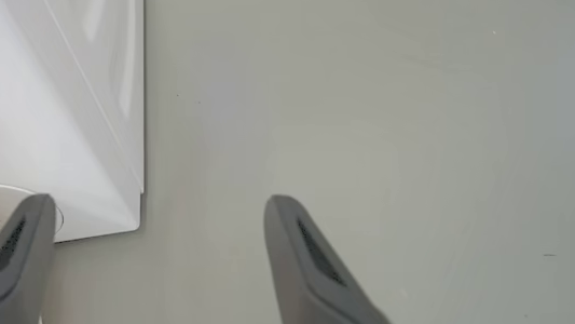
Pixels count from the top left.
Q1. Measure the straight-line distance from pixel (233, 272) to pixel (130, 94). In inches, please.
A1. 7.5 inches

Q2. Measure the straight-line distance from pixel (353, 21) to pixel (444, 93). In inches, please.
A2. 4.9 inches

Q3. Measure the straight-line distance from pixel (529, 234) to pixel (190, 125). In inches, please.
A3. 11.6 inches

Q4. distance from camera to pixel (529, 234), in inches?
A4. 17.9 inches

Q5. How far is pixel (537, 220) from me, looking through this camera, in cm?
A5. 46.1 centimetres

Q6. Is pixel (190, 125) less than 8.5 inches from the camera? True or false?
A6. false

